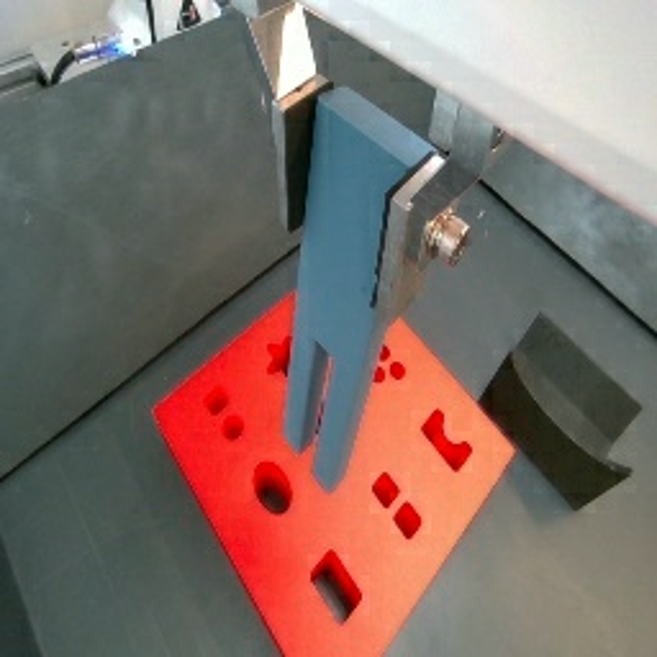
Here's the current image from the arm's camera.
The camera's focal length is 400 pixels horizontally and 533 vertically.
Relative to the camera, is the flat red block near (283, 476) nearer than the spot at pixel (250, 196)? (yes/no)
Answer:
yes
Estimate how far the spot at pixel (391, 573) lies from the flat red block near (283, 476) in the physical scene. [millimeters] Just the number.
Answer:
100
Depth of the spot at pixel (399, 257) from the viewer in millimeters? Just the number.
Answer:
112
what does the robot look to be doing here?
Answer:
It seems to be lining up a blue two-pronged piece to insert into matching holes.
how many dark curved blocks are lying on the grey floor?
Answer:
just one
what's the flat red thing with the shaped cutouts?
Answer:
a shape-insertion board
